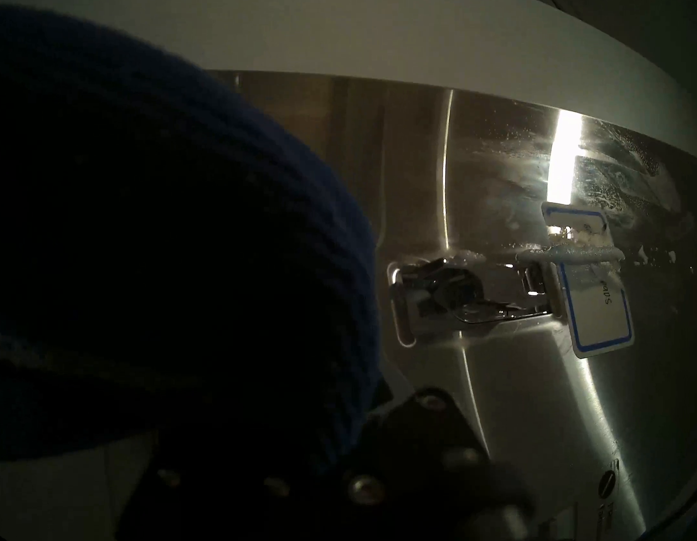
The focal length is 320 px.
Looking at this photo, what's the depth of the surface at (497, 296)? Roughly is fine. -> 15 centimeters
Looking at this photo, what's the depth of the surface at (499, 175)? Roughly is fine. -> 17 centimeters
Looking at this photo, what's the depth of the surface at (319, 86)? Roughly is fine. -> 15 centimeters
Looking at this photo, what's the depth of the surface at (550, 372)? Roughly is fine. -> 14 centimeters
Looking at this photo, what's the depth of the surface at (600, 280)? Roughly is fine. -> 17 centimeters
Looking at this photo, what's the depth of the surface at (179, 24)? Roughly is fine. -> 20 centimeters
